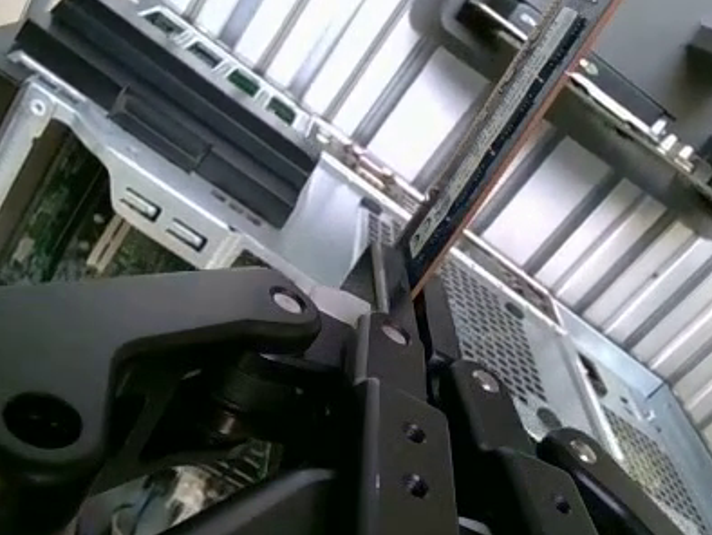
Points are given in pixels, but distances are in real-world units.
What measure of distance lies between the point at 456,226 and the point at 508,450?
52mm

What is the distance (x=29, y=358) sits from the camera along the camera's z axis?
0.072 meters

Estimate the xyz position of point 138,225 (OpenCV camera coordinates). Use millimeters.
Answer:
(-62, -12, 205)

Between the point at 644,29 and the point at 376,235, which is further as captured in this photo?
the point at 644,29

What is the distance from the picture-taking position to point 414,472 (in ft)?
0.269

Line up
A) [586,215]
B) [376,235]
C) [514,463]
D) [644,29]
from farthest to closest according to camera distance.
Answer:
[586,215] > [644,29] > [376,235] > [514,463]

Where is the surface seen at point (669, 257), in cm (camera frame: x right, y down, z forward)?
(17.1, -0.5, 38.7)

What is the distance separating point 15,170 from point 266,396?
141mm

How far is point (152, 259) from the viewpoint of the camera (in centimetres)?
38.6

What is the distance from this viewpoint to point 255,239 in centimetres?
20.9

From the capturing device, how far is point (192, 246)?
20.7 cm

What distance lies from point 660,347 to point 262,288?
36.1 cm

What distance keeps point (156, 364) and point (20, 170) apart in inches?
5.71

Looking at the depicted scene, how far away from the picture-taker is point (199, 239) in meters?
0.206

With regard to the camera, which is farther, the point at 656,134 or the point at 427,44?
the point at 427,44

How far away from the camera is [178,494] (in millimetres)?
431

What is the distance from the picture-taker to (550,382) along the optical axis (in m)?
0.280

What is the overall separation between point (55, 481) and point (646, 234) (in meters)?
0.370

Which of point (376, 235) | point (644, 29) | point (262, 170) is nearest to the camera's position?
point (262, 170)

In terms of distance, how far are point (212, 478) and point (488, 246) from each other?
0.736 feet

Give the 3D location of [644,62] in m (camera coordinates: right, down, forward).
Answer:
(0.136, -0.096, 0.339)

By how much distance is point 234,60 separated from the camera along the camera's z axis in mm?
335

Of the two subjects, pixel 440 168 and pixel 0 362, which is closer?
pixel 0 362
